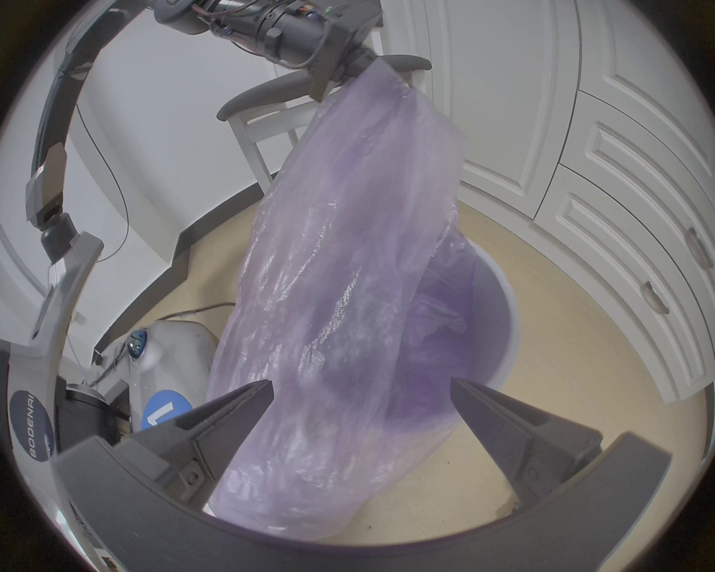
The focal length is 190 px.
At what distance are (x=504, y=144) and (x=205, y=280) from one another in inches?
42.38

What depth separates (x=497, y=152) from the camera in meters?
0.386

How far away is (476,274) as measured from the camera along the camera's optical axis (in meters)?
0.206

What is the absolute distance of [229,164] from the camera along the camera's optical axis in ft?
2.329

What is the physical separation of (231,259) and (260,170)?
1.548 ft

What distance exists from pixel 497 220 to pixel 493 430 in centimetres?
67.5

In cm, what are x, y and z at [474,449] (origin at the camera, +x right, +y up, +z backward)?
(20.9, -29.0, -24.5)

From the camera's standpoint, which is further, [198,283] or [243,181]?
[243,181]

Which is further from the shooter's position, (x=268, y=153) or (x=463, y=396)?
(x=268, y=153)

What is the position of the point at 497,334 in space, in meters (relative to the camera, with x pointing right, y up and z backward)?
(0.137, -0.046, -0.160)

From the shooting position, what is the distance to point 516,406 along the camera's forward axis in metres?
0.051

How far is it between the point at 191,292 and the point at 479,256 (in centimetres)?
89.8

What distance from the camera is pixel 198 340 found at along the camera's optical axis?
199 mm

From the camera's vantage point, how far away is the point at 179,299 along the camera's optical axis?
0.614 meters

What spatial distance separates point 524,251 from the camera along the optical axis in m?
0.457

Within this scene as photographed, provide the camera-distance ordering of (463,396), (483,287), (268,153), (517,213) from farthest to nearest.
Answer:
1. (268,153)
2. (517,213)
3. (483,287)
4. (463,396)

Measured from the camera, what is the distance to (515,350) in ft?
0.417

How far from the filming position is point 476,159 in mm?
454

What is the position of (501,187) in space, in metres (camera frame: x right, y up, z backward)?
(0.416, 0.285, -0.439)

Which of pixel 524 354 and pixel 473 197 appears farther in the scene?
pixel 473 197

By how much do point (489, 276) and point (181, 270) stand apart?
1037 mm

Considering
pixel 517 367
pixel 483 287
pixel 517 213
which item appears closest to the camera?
pixel 483 287

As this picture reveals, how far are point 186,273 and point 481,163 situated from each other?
119.8 centimetres
